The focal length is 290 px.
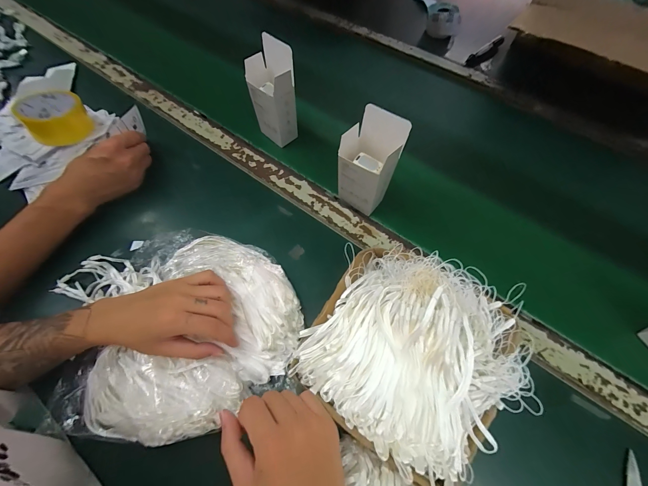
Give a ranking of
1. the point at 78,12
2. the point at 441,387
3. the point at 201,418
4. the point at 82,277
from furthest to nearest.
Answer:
the point at 78,12, the point at 82,277, the point at 201,418, the point at 441,387

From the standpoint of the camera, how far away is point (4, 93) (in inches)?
21.97

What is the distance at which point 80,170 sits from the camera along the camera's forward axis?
414 millimetres

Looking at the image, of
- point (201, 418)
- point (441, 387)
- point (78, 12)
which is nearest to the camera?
point (441, 387)

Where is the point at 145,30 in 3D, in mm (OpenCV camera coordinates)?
(-502, -597, 807)

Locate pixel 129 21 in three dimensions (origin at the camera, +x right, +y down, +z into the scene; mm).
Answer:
(-542, -616, 798)

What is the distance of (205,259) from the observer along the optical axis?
0.376 meters

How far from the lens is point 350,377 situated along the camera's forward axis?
0.990ft

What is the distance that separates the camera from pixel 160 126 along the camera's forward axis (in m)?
0.523

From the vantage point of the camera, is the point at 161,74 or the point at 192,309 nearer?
the point at 192,309

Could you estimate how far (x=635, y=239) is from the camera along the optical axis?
0.444 meters

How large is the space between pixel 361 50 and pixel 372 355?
25.65 inches

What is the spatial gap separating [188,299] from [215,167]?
25.8 cm

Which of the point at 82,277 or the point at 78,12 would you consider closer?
the point at 82,277

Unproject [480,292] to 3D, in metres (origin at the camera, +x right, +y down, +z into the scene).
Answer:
(0.174, 0.055, 0.318)

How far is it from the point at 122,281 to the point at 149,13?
79.3 centimetres

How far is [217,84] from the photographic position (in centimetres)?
96.6

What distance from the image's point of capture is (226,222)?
1.547ft

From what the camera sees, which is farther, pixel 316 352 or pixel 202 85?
pixel 202 85

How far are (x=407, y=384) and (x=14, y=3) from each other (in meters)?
1.169

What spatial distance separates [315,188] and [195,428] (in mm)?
355

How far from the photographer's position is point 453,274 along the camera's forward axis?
1.053ft

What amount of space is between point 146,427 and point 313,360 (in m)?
0.187
